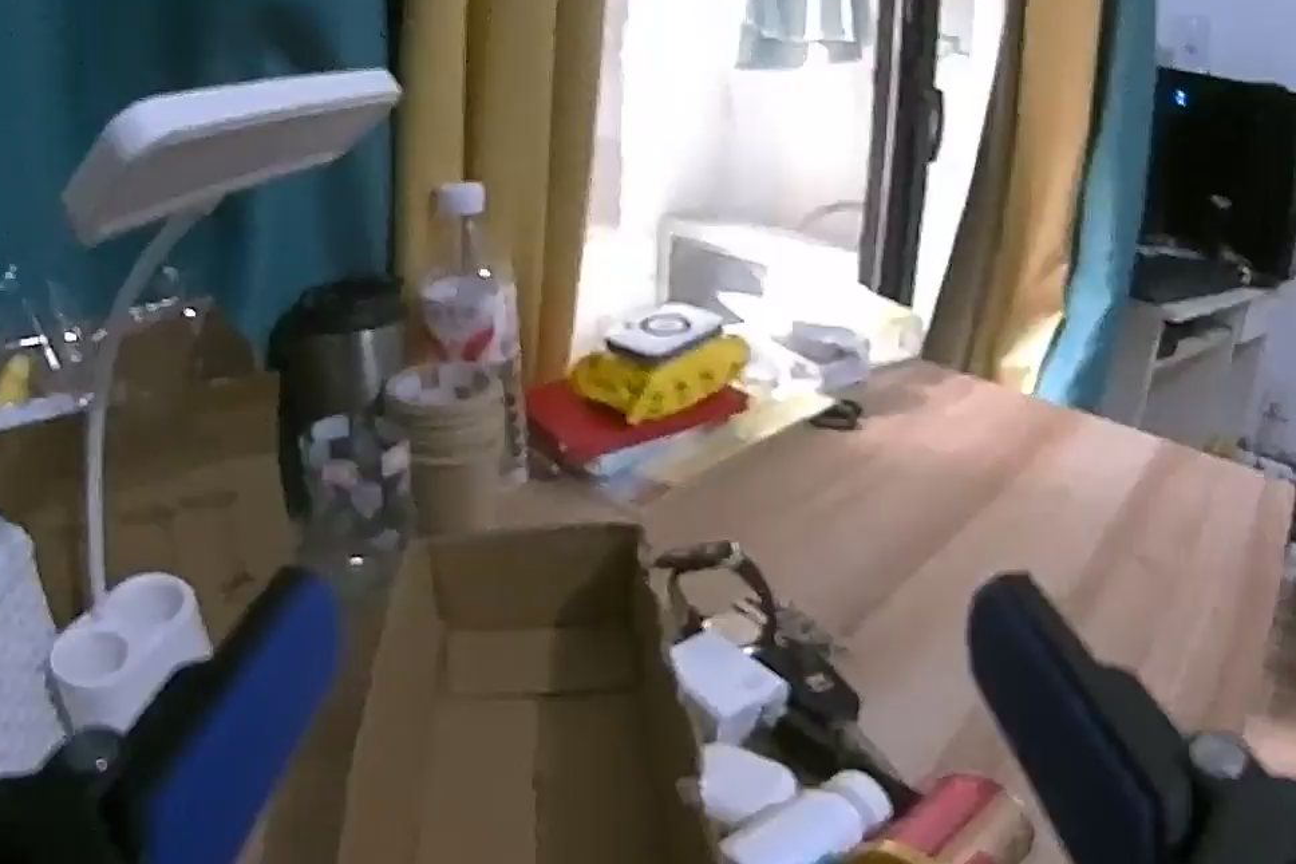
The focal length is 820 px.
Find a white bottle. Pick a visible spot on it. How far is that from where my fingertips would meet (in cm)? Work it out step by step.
Where the fingertips would meet: pixel (645, 569), depth ≈ 13.1 cm
White bottle: pixel (470, 299), depth ≈ 54.6 cm
Ahead = object depth − fingertip depth = 54.6 − 13.1 = 41.5 cm
Right of the fingertips ≈ -11.9 cm
Down from the fingertips ≈ -7.3 cm
Straight-line distance = √(ahead² + right² + down²) = √(41.5² + (-11.9)² + (-7.3)²) = 43.8 cm
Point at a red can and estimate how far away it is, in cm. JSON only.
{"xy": [947, 855], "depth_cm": 24.4}
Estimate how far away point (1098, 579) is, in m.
0.486
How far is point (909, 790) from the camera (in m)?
0.324
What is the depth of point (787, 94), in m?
2.130
